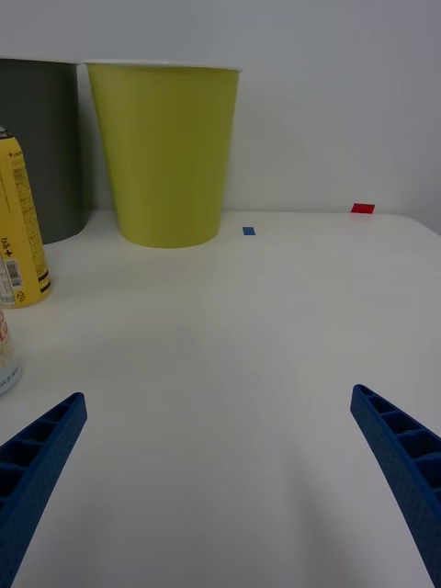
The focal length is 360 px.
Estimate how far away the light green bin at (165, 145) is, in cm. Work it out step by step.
Physical size ≈ 22.5 cm
Edge pixels: (151, 245), (163, 65)
Size in pixels = √((163 − 151)² + (245 − 65)²) = 180 px
Depth = focal length × physical size / size in pixels = 360 × 22.5 / 180 = 45.0 cm
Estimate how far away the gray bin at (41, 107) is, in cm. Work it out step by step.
Physical size ≈ 22.5 cm
Edge pixels: (35, 61), (48, 242)
Size in pixels = √((48 − 35)² + (242 − 61)²) = 181 px
Depth = focal length × physical size / size in pixels = 360 × 22.5 / 181 = 44.8 cm
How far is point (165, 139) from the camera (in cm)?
43.7
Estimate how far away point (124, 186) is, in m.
0.49
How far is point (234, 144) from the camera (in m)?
0.62
